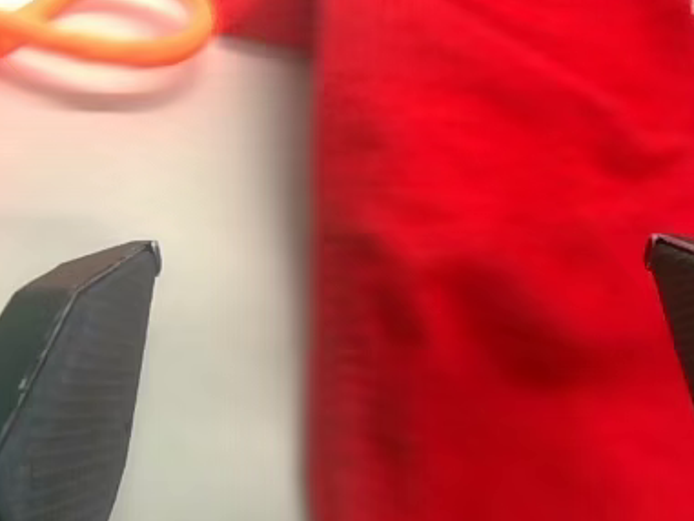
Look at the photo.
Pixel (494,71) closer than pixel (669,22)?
yes

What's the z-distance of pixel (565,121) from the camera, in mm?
145 millimetres

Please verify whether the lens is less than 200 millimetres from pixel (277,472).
yes

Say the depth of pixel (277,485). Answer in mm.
106 millimetres

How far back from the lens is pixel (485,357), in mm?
113 millimetres

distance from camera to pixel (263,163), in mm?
133 millimetres

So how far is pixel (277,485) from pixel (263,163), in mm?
57 millimetres

